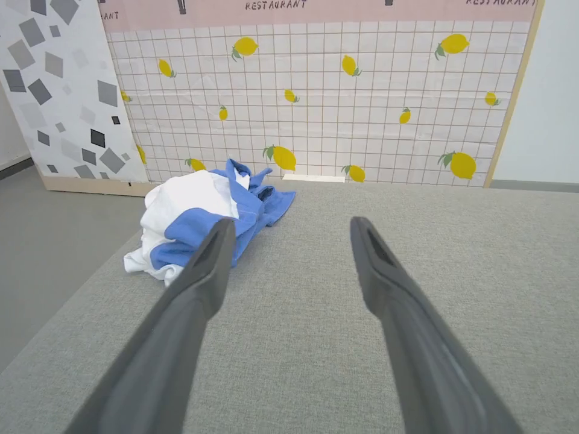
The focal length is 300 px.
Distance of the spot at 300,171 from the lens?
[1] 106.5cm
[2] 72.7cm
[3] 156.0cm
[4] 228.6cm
1
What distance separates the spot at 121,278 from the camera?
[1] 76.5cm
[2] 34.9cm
2
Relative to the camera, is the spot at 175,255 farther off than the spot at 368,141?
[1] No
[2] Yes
1
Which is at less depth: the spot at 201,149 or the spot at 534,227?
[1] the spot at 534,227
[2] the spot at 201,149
1
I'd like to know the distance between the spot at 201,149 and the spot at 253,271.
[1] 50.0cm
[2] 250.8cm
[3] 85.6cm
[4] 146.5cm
3
